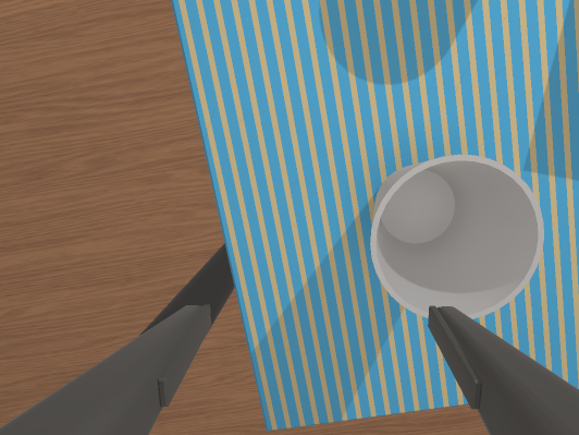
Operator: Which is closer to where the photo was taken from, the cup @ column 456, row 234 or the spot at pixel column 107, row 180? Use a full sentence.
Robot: Between the cup @ column 456, row 234 and the spot at pixel column 107, row 180, the one more in the foreground is the cup @ column 456, row 234.
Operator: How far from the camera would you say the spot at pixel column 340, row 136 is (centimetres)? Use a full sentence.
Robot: Seen from the camera, the spot at pixel column 340, row 136 lies at a depth of 32.9cm.
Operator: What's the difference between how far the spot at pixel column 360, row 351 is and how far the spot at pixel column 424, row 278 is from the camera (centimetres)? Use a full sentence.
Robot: The extra depth of the spot at pixel column 360, row 351 over the spot at pixel column 424, row 278 is 8.2cm.
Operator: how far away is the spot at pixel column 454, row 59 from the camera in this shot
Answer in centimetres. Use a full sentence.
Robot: From the viewpoint of this photo, the spot at pixel column 454, row 59 is 31.2cm away.
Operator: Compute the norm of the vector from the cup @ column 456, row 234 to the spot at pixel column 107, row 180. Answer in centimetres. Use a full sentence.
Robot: The cup @ column 456, row 234 and the spot at pixel column 107, row 180 are 121.9cm apart.
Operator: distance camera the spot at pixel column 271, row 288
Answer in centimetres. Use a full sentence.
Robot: The distance between the lens and the spot at pixel column 271, row 288 is 35.6cm.
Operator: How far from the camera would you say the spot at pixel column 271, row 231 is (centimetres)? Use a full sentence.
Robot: The range from the camera to the spot at pixel column 271, row 231 is 34.7cm.
